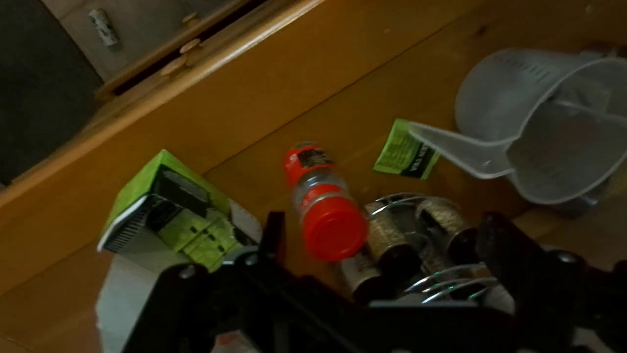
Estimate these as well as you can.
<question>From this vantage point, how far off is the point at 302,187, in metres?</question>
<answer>Somewhere near 0.327 metres.</answer>
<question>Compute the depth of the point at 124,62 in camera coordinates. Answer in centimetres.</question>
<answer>Roughly 110.3 centimetres.</answer>
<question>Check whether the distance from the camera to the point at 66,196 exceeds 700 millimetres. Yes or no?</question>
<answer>No.</answer>
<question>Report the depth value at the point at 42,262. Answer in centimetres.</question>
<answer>Around 39.1 centimetres.</answer>
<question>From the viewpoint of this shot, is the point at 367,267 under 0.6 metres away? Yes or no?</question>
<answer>Yes.</answer>
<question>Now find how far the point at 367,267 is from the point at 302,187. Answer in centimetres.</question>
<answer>Approximately 12.4 centimetres.</answer>
